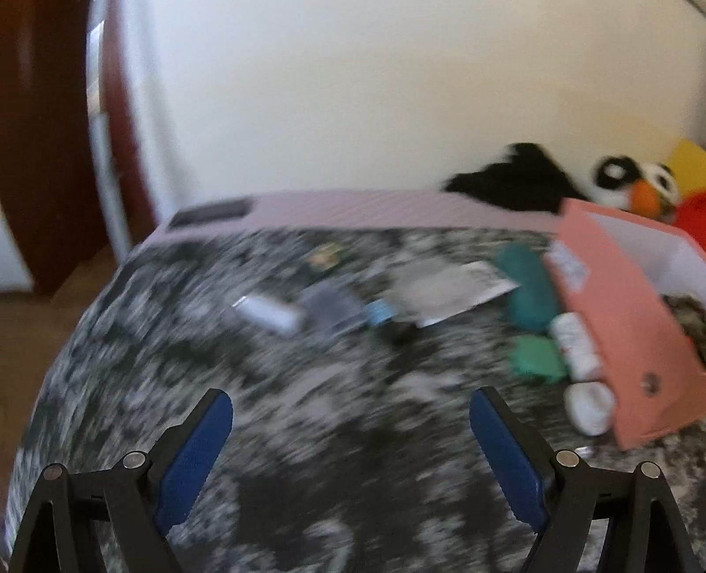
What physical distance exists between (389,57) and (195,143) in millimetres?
544

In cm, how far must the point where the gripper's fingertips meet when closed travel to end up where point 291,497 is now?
15.8

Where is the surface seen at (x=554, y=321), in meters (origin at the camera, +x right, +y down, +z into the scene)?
(0.237, 0.034, 0.278)

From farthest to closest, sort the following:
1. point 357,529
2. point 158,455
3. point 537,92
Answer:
point 537,92, point 357,529, point 158,455

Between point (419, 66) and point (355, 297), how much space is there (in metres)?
0.560

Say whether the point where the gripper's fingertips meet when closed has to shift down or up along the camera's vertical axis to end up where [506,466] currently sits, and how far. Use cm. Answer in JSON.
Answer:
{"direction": "down", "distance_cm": 2.1}

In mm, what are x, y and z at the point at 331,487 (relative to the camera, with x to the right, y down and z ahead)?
(-14, 162, 206)

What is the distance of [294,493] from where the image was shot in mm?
200

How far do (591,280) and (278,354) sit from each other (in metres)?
0.369

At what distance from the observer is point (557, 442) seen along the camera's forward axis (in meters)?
0.209

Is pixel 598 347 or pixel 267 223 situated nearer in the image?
pixel 598 347

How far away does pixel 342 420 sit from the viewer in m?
0.254

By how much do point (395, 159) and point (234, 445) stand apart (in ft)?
2.236

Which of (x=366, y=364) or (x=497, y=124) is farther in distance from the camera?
(x=497, y=124)

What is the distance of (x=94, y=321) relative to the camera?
0.336 metres

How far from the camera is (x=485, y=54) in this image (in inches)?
18.39

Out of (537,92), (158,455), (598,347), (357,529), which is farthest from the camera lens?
(537,92)

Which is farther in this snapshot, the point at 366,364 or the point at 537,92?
the point at 537,92

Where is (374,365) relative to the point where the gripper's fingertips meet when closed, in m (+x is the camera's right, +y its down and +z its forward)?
(0.029, 0.042, 0.169)

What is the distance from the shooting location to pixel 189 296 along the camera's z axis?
1.240 feet

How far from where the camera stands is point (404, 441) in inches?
9.31

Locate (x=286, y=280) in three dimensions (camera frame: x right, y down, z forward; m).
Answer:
(-0.084, -0.015, 0.401)

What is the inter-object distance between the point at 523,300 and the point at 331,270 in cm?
26.0

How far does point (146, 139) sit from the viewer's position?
630 millimetres

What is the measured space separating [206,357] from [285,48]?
0.664 m

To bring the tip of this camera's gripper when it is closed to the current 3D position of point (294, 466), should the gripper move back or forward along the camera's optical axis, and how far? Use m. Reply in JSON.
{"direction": "forward", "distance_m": 0.089}

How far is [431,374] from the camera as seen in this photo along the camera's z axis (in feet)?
0.952
